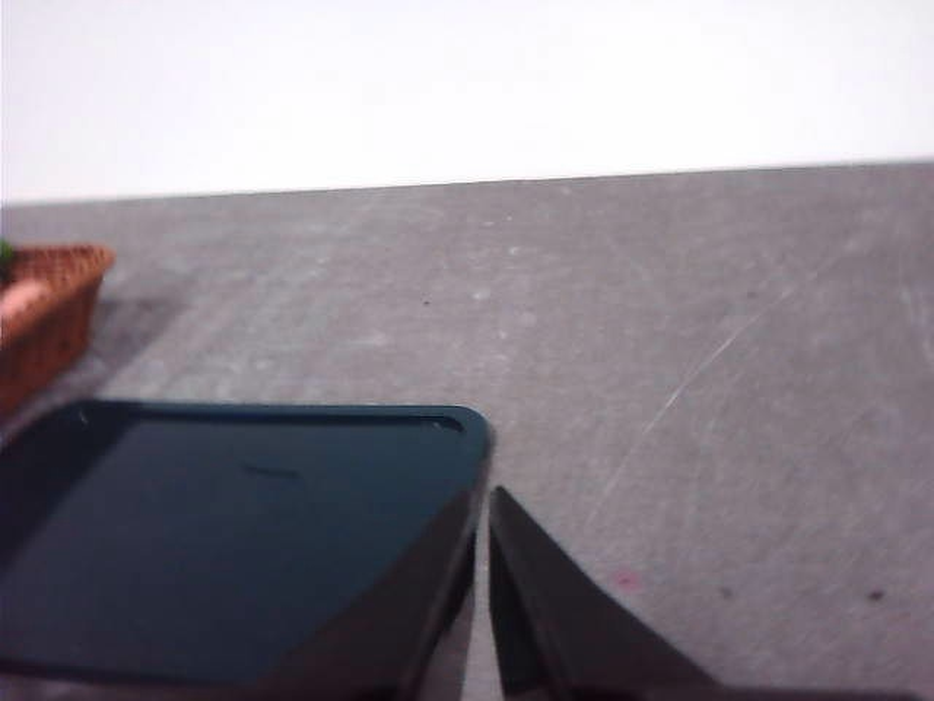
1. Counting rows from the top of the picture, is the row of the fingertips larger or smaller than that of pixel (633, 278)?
The row number is larger for the fingertips.
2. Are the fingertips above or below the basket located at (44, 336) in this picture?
In the picture, the fingertips are below the basket located at (44, 336).
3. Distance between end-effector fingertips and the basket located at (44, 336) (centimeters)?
The distance separating the basket from the fingertips is 39.4 cm.
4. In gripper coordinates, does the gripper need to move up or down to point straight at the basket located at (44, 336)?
In the end effector's frame, the vertical direction toward the basket located at (44, 336) is down.
